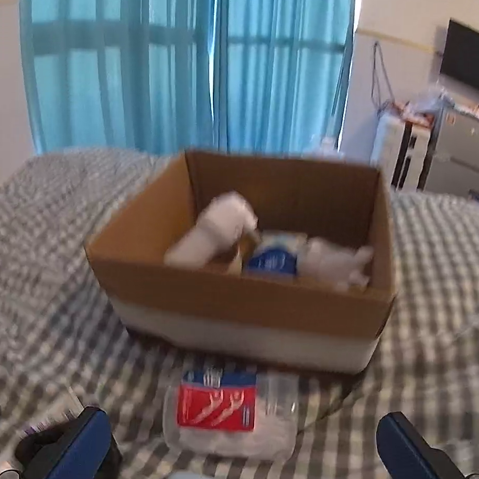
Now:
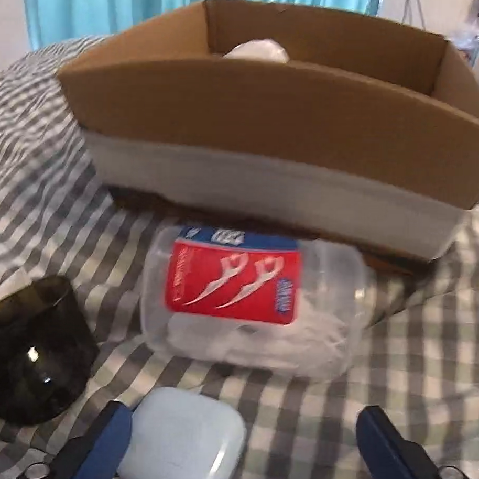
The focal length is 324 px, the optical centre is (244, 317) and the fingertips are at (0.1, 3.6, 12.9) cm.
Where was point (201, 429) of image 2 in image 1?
out of view
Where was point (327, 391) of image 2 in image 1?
[283, 468]
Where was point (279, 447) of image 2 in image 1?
out of view
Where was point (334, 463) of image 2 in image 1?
out of view
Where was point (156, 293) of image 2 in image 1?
[170, 414]
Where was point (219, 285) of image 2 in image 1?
[209, 412]
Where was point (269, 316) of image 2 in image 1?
[239, 427]
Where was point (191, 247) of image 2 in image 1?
[190, 389]
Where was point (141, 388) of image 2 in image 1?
[163, 471]
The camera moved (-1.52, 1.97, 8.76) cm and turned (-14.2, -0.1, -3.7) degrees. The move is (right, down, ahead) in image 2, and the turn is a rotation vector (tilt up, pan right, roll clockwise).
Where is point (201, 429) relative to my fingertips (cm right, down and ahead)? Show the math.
In image 1: out of view, so can't triangulate
Estimated depth ≈ 12.2 cm
Right of the camera ≈ -1.7 cm
Down from the camera ≈ 4.4 cm
Offset = (right, down, depth) - fingertips = (-1.7, 4.4, 12.2) - (0.1, 3.6, 12.9) = (-1.8, 0.8, -0.7) cm
Would the fingertips close on that exact spot? yes
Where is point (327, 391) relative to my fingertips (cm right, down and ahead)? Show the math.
In image 1: (283, 468)
Lens distortion: noticeable, but triangulation still works here
Corrected for the turn = (283, 468) rotated by (14.2, 0.1, 3.7) degrees = (274, 381)
Disparity in x = 274 - 327 = -53 px
Pixels from centre = 274 - 244 = 30 px
Depth = (focal length * move right - pixels from centre * move ahead) / disparity = (324 * (-1.52) - 30 * 8.76) / (-53) = (-492.48 - 262.8) / (-53) = -755.28 / (-53) = 14.3 cm
Right of the camera ≈ 3.8 cm
Down from the camera ≈ 3.4 cm
Offset = (right, down, depth) - fingertips = (3.8, 3.4, 14.3) - (0.1, 3.6, 12.9) = (3.7, -0.2, 1.4) cm
Would the fingertips close on that exact spot? maybe
